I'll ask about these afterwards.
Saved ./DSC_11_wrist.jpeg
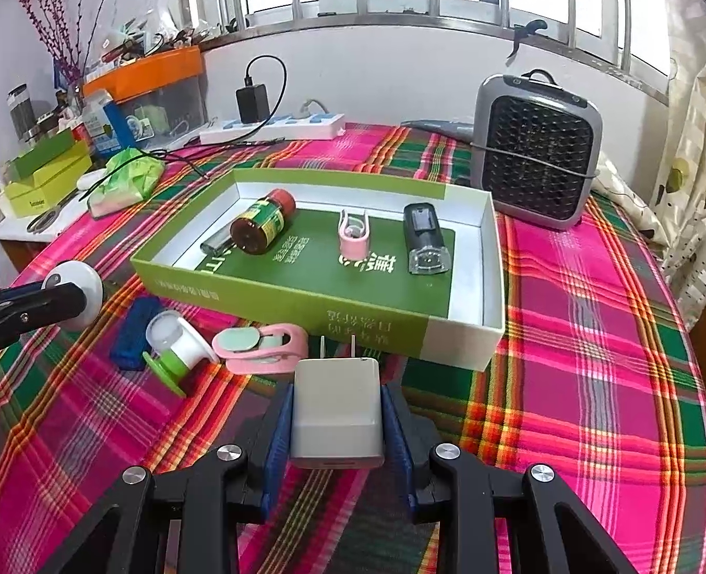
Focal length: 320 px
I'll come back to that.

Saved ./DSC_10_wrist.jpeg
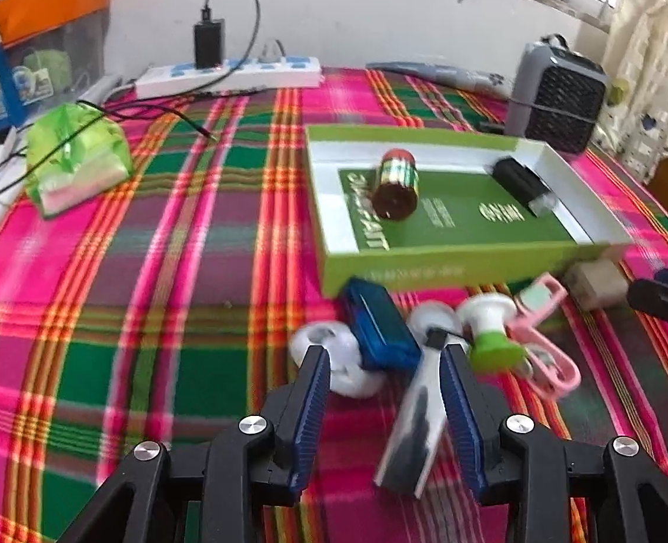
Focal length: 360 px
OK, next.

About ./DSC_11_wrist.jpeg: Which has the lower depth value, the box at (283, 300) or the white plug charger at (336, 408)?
The white plug charger.
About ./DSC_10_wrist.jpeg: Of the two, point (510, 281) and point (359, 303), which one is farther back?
Point (510, 281).
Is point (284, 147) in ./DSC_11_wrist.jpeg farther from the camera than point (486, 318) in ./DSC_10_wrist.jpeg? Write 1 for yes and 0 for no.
1
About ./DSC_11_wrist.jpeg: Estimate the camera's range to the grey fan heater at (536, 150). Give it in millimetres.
221mm.
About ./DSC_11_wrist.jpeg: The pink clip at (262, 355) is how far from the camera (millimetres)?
150mm.
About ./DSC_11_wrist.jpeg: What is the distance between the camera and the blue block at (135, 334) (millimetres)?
167mm.
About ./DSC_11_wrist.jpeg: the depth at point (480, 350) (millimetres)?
149mm.
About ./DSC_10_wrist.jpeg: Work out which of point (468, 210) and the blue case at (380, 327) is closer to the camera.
The blue case at (380, 327).
